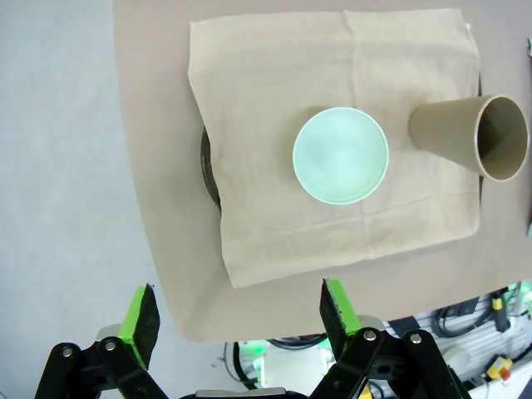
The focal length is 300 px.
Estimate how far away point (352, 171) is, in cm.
35.0
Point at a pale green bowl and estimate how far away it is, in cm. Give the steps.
Location: (341, 147)
Opposite edges: (340, 107), (340, 204)
Apparent size = 204 - 107 = 97 px
Real size ≈ 11.4 cm
Distance = focal length · real size / apparent size = 300 · 11.4 / 97 = 35.3 cm
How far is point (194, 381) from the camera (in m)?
1.70
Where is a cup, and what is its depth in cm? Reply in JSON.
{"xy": [462, 137], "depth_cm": 24.3}
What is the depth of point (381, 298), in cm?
46.3
